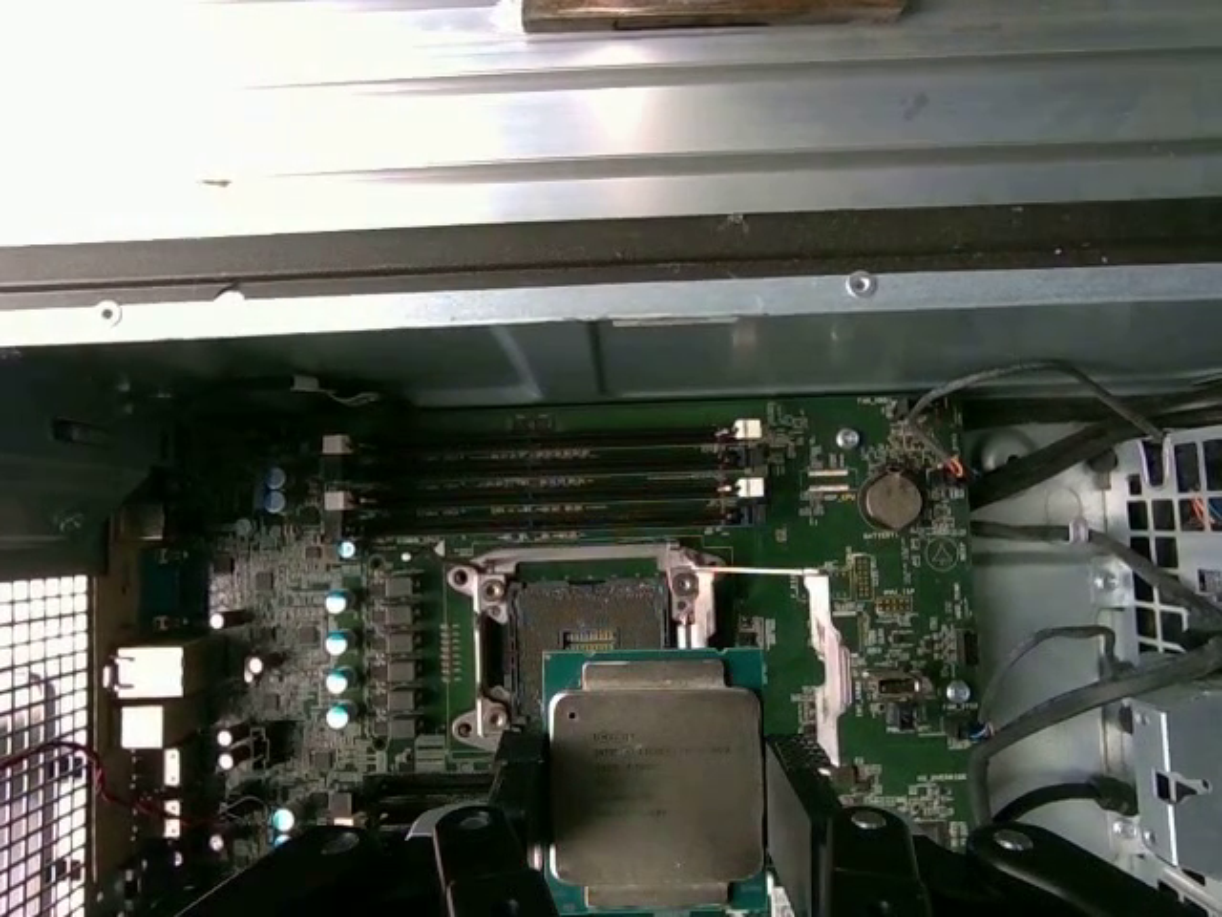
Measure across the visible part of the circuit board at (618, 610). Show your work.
Actual span ≈ 28.6 cm
Edges: (210, 596), (973, 623)
Apparent span = sqrt((973 - 210)^2 + (623 - 596)^2) = 763 px
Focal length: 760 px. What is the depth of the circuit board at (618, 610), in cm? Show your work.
Distance = focal length * actual span / apparent span = 760 * 28.6 / 763 = 28.5 cm
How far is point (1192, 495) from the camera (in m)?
0.251
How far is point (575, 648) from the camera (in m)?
0.276
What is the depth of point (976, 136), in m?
0.308
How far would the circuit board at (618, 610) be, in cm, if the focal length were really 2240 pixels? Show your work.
Distance = focal length * actual span / apparent span = 2240 * 28.6 / 763 = 84.0 cm
